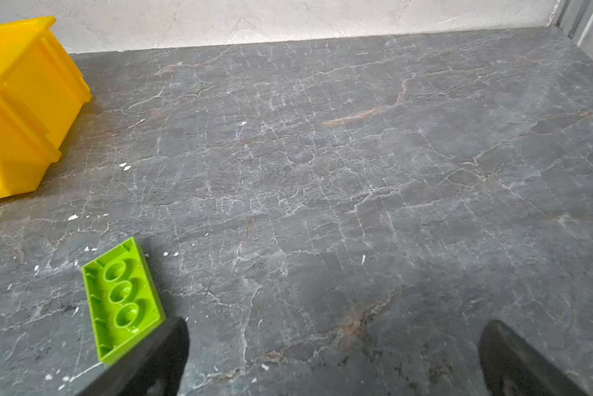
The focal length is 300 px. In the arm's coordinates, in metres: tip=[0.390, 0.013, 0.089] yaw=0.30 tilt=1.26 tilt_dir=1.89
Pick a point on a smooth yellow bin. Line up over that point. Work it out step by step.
Smooth yellow bin: at (6, 90)
Going straight down, the gripper lands at: (341, 390)
Offset right in the image ≈ -0.252 m
Offset up in the image ≈ 0.173 m
Image right, in the arm's axes = (cos(yaw), sin(yaw)) = (cos(0.30), sin(0.30)) = (0.955, 0.296)
Image up, in the arm's axes = (-sin(yaw), cos(yaw)) = (-0.296, 0.955)
Move = offset right · image right + offset up · image up = -0.252 · (0.955, 0.296) + 0.173 · (-0.296, 0.955) = (-0.292, 0.091) m
Goal = tip + move = (0.390, 0.013) + (-0.292, 0.091) = (0.098, 0.104) m
Distance to move = √((-0.292)² + 0.091²) = 0.306 m
Already lined up (within 0.02 m)? 0.306 ≥ 0.02, so no
